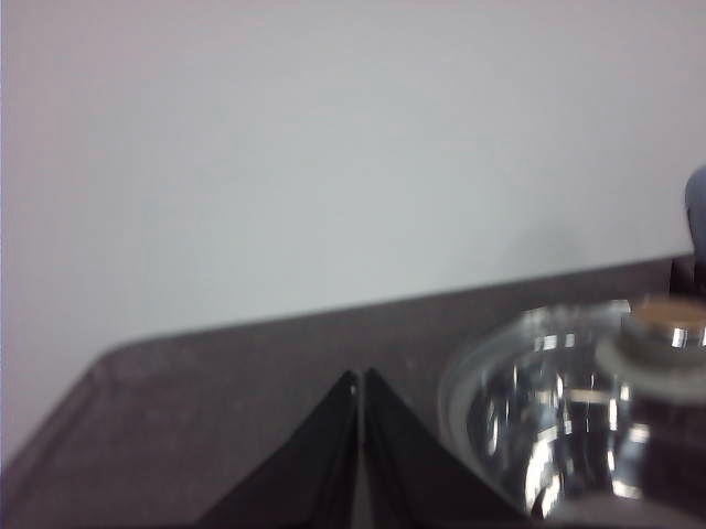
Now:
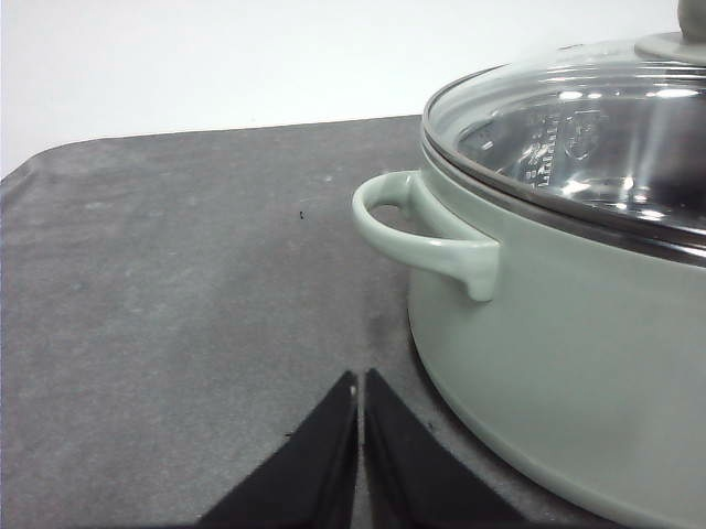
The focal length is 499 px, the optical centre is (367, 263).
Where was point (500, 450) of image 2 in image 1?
out of view
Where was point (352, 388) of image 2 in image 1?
on the gripper
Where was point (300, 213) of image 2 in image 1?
hidden
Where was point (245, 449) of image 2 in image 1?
out of view
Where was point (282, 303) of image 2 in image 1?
out of view
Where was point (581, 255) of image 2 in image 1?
out of view
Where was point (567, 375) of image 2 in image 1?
out of view
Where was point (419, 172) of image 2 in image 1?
hidden
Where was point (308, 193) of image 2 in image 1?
hidden
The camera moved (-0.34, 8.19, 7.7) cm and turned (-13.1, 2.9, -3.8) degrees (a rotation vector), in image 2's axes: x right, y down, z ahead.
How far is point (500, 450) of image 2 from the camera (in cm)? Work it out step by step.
Same point in image 1: out of view, so can't triangulate
Estimated depth ~ 22.5 cm
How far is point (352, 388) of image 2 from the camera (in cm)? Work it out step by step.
Same point in image 1: it moves with the camera, so can't triangulate
Estimated depth ~ 11.9 cm
